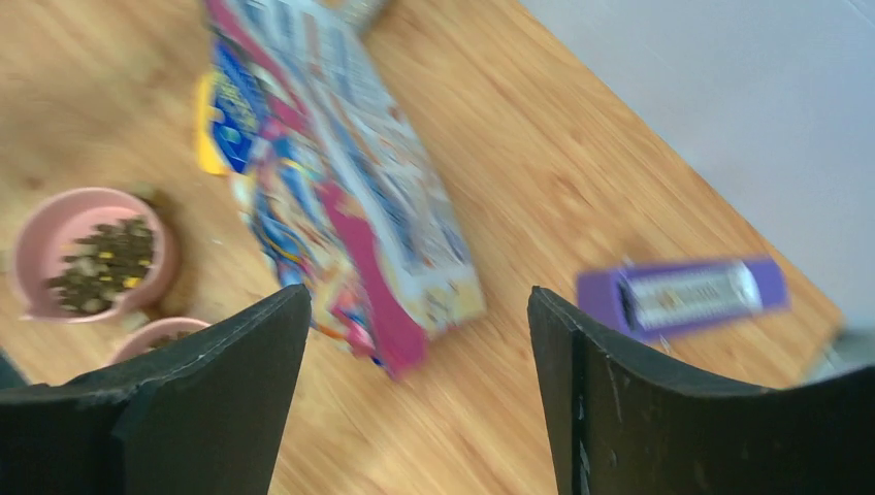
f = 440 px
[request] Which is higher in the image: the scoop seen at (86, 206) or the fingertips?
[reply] The scoop seen at (86, 206)
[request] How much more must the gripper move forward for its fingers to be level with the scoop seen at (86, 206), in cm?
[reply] About 22 cm
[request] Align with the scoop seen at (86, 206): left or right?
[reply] Left
